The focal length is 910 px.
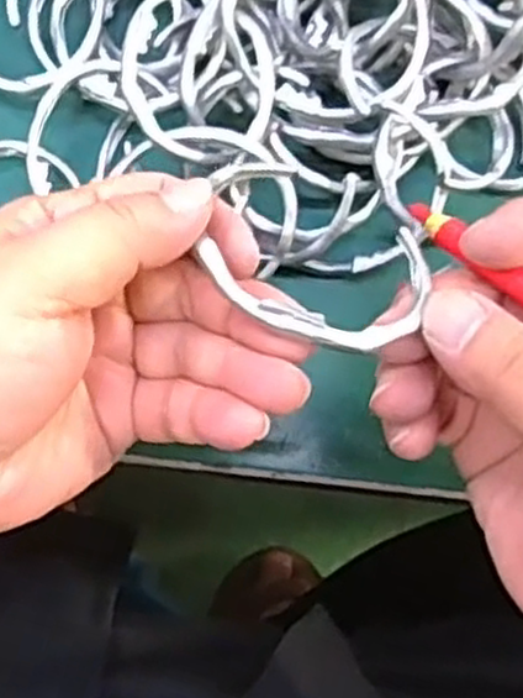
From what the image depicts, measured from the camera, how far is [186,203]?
225 millimetres

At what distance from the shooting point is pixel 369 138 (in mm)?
307

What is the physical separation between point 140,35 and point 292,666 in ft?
0.728

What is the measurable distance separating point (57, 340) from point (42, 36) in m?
0.163

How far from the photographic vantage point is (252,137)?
29.3cm

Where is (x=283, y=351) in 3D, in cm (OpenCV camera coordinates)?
(0.5, 0.1, 22.8)

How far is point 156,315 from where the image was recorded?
246 mm

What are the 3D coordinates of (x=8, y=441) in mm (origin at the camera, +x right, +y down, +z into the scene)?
(-61, 22, 212)

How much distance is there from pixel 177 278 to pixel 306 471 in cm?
9.2

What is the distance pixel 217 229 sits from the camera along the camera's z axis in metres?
0.234

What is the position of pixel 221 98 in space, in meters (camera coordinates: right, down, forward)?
(-0.015, -0.087, 0.315)

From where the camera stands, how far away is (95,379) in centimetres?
24.4

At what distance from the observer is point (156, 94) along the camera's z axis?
314 mm

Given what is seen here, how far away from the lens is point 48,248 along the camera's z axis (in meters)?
0.207

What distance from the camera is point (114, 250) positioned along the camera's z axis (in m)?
0.213
